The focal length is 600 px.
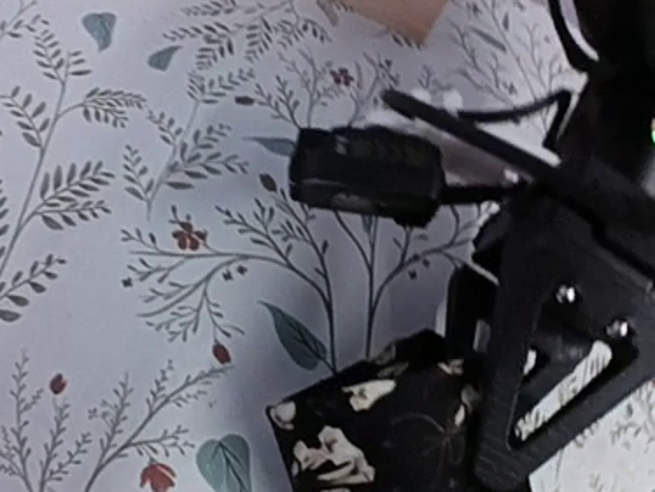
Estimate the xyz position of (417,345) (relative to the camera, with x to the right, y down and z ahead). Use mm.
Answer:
(35, 38, 226)

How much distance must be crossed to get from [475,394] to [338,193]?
0.080m

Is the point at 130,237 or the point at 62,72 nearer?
the point at 130,237

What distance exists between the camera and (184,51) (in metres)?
0.292

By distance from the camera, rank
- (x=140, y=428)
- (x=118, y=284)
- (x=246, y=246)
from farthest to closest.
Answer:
(x=246, y=246) → (x=118, y=284) → (x=140, y=428)

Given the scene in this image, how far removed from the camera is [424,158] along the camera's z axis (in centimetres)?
19.7

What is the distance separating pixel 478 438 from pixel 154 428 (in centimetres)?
10.8

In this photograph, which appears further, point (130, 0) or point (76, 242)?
point (130, 0)

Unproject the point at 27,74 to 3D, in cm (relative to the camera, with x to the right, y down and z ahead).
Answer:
(-14.3, -8.0, 25.1)

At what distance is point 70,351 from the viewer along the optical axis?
198mm

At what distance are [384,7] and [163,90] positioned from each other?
0.520 ft

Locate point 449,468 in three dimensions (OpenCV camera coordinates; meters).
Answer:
(0.036, 0.067, 0.169)

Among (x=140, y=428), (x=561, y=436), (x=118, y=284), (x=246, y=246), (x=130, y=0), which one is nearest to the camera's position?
(x=561, y=436)

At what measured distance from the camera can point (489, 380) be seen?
17.6 centimetres

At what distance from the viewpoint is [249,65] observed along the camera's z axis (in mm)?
303

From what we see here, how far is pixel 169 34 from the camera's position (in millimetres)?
295

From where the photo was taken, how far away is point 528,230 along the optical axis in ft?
0.567

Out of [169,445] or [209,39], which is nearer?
[169,445]

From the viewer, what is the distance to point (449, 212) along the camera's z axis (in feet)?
0.973

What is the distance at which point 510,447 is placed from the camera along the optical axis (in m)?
0.174

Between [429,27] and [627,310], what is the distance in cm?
24.8

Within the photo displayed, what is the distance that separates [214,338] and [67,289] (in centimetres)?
5.9

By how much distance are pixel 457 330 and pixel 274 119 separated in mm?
137
